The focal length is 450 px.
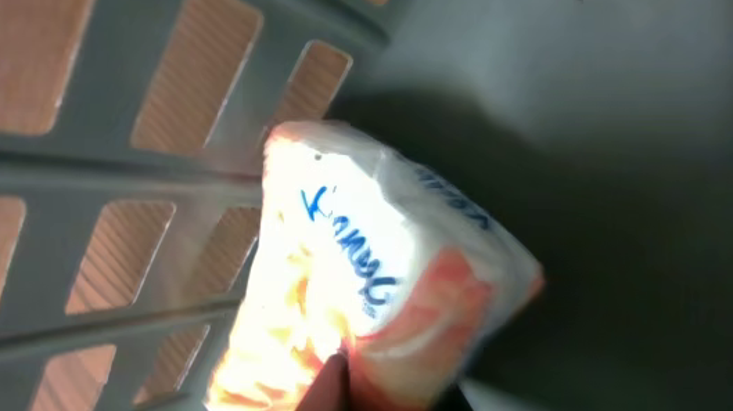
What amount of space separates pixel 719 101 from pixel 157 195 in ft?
0.310

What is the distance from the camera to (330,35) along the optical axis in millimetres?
78

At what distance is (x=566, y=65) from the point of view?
84 mm

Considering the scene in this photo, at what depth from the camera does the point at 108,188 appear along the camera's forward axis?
0.069 metres

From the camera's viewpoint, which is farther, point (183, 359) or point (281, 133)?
point (183, 359)

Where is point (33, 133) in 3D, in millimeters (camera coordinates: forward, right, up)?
(57, -41, 9)

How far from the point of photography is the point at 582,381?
0.085 meters

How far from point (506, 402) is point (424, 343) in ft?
0.132

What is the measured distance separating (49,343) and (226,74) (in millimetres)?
59

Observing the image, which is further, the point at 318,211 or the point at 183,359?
the point at 183,359

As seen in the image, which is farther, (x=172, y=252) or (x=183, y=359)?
(x=183, y=359)

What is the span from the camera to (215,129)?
2.96 inches

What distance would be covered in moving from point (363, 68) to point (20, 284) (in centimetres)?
6.8

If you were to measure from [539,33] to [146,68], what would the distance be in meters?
0.069

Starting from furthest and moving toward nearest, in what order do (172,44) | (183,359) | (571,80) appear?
(183,359)
(571,80)
(172,44)

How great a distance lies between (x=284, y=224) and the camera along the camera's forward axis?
8.2 centimetres

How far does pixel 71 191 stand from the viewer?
6.5 cm

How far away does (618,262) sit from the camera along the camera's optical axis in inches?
3.20

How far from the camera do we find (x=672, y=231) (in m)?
0.077

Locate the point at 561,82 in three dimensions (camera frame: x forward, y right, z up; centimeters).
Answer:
(8.4, 3.7, 2.3)

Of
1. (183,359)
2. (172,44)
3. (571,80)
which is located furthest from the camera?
(183,359)

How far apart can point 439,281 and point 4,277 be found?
0.210 ft

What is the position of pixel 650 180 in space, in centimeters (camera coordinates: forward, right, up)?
(7.8, 5.0, 0.4)
